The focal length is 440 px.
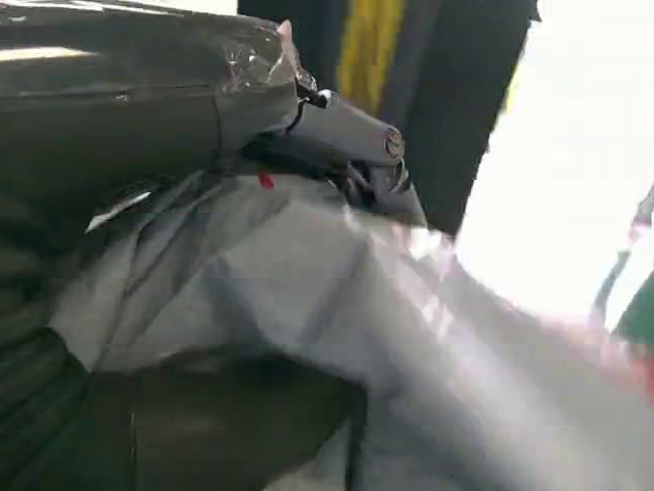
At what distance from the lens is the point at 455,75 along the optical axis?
8.80 inches

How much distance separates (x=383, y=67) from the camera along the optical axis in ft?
0.744

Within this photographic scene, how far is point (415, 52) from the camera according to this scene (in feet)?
0.726

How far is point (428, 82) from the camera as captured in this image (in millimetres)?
227

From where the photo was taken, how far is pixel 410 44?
0.721ft

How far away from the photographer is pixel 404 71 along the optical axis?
0.741 ft

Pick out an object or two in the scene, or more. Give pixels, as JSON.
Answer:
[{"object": "parcel", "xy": [324, 297]}]

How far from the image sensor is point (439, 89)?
8.97 inches

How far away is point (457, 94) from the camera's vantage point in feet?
0.746
